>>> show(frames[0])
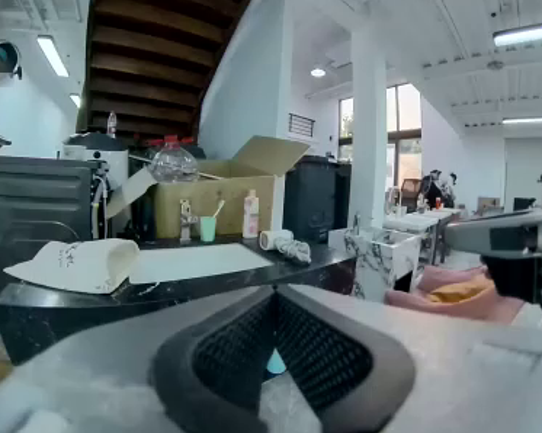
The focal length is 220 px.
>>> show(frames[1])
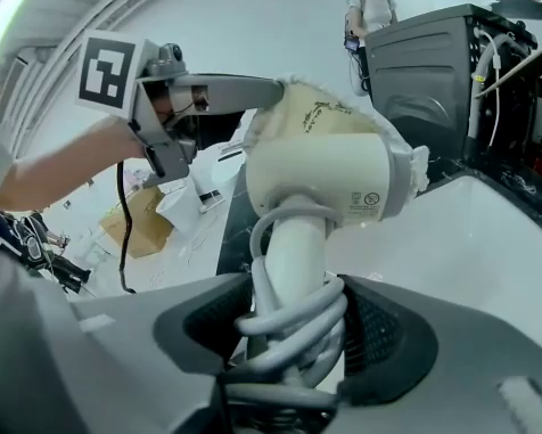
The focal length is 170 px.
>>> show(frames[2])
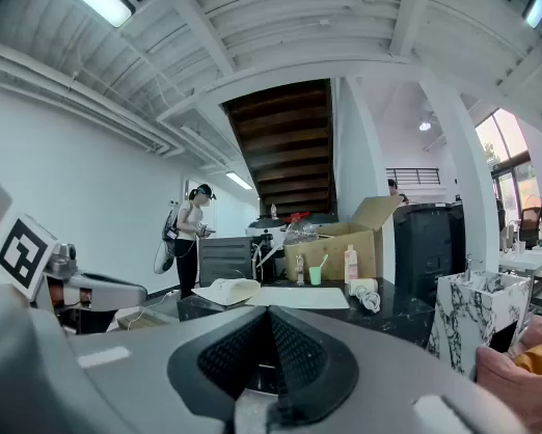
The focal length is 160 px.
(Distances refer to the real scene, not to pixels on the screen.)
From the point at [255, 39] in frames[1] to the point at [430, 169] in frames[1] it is 2.03 m.
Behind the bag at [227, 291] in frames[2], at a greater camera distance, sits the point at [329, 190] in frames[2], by 1.92 m.
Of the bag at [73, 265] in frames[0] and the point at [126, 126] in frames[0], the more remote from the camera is the point at [126, 126] in frames[0].
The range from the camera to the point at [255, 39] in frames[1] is 1.20 m.
